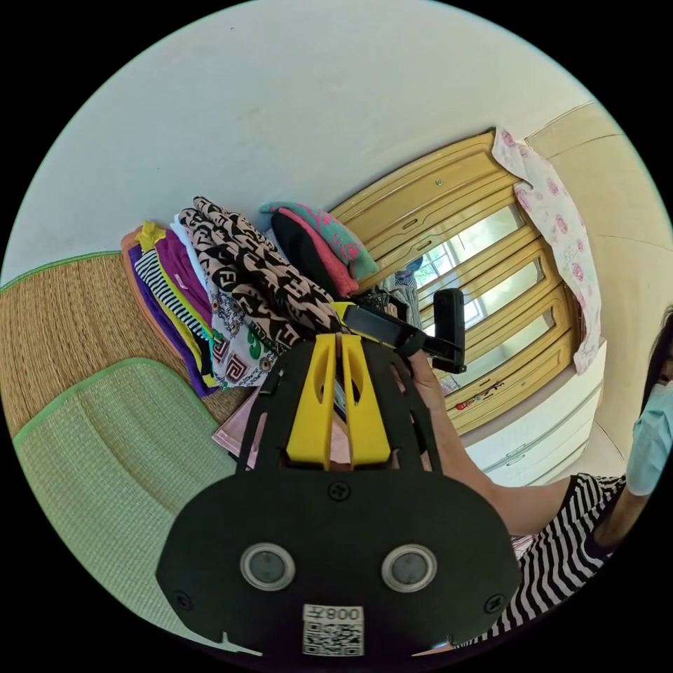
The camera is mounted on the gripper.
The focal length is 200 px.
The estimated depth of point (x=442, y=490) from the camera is 1.7 inches.
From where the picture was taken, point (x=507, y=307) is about 37.4 inches away.
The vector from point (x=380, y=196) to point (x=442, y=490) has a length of 44.9 inches.
